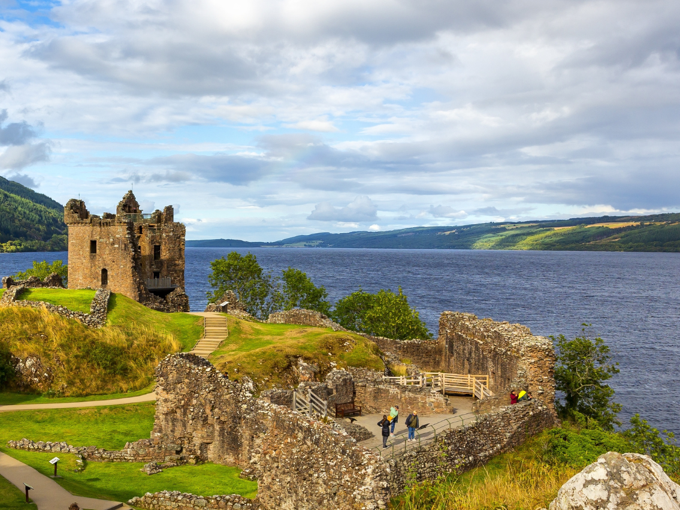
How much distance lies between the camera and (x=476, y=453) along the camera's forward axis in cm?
2120

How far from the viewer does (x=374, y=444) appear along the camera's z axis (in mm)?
21941

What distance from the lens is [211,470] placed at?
997 inches

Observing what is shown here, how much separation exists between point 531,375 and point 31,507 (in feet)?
62.0

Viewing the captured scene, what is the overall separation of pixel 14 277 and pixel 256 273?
2799 cm

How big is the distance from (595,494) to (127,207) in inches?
1906

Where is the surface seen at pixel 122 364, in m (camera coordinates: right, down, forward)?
(-13.23, 6.72, 38.88)

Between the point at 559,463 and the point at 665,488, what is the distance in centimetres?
1019

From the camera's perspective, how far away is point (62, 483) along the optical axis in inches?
896

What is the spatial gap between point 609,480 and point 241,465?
57.2ft

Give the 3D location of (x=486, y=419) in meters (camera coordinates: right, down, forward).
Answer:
(4.26, 5.12, 22.24)

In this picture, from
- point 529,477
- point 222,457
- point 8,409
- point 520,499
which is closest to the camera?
point 520,499

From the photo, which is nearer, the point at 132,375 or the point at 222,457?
the point at 222,457

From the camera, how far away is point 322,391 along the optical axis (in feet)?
85.9

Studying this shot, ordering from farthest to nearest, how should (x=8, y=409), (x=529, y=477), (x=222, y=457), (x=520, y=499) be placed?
(x=8, y=409) > (x=222, y=457) > (x=529, y=477) > (x=520, y=499)

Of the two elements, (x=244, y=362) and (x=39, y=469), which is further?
(x=244, y=362)

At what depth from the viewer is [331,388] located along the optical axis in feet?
88.2

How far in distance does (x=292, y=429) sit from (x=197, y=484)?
20.4ft

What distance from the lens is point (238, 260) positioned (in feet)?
254

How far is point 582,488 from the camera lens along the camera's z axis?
11085mm

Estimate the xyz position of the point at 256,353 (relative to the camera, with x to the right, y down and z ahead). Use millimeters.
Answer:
(-4843, 5626, 37819)

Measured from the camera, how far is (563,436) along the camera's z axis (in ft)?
79.3

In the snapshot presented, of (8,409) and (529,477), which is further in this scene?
(8,409)
